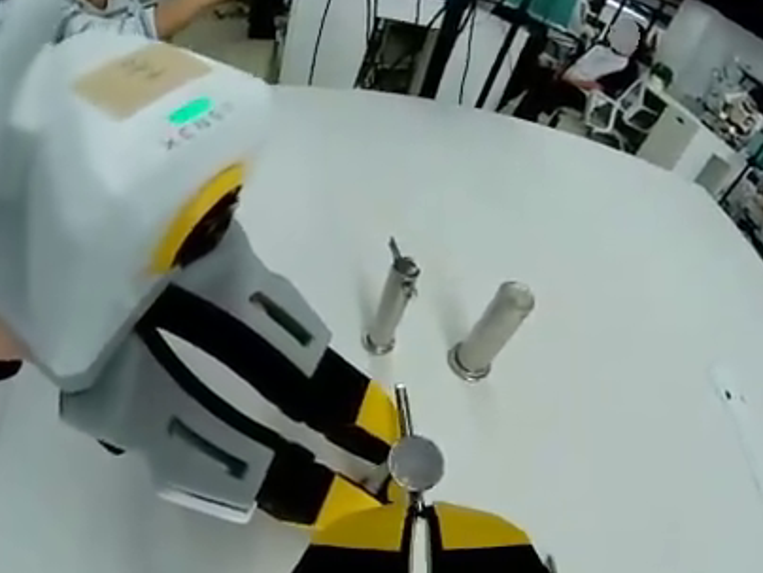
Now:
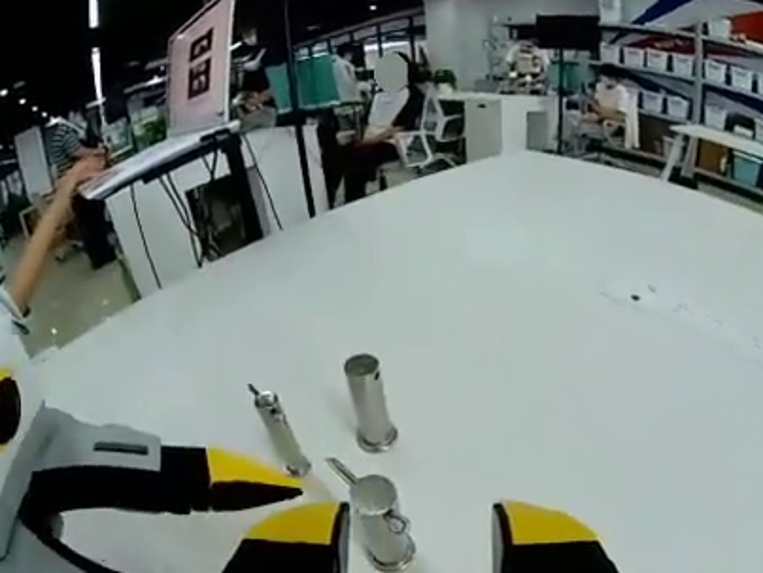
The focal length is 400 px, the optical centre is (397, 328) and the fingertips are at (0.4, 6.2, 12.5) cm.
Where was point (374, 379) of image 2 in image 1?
[520, 317]
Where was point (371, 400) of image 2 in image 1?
[497, 332]
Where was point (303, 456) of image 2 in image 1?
[392, 336]
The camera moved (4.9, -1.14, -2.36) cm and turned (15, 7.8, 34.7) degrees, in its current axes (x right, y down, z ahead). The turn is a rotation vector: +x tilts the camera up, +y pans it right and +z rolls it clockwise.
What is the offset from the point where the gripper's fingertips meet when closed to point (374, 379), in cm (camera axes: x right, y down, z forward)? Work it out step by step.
Match in image 1: (520, 317)
Lens distortion: small
Without the rotation = (520, 317) rotated by (-15, -7.8, -34.7) degrees = (469, 364)
Shift in x = 469 − 374 = 95 px
Pixels from centre = 469 − 397 = 72 px
Depth = (focal length × move right − pixels from centre × move ahead) / shift = (400 × 4.9 − 72 × (-2.36)) / 95 = (1960 − (-169.92)) / 95 = 2129.92 / 95 = 22.4 cm
Right of the camera = (x − centre x) × depth / focal length = (374 − 397) × 22.4 / 400 = -1.3 cm
Down from the camera = (y − centre y) × depth / focal length = (379 − 328) × 22.4 / 400 = 2.9 cm
From the fingertips = (right, down, depth) − fingertips = (-1.3, 2.9, 22.4) − (0.4, 6.2, 12.5) = (-1.7, -3.3, 9.9) cm
Is that point where the fingertips would close? no
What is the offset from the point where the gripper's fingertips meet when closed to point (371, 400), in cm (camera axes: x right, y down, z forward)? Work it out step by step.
Match in image 1: (497, 332)
Lens distortion: small
Without the rotation = (497, 332) rotated by (-15, -7.8, -34.7) degrees = (460, 389)
Shift in x = 460 − 371 = 89 px
Pixels from centre = 460 − 397 = 63 px
Depth = (focal length × move right − pixels from centre × move ahead) / shift = (400 × 4.9 − 63 × (-2.36)) / 89 = (1960 − (-148.68)) / 89 = 2108.68 / 89 = 23.7 cm
Right of the camera = (x − centre x) × depth / focal length = (371 − 397) × 23.7 / 400 = -1.5 cm
Down from the camera = (y − centre y) × depth / focal length = (400 − 328) × 23.7 / 400 = 4.3 cm
From the fingertips = (right, down, depth) − fingertips = (-1.5, 4.3, 23.7) − (0.4, 6.2, 12.5) = (-1.9, -1.9, 11.2) cm
Is that point where the fingertips would close? no
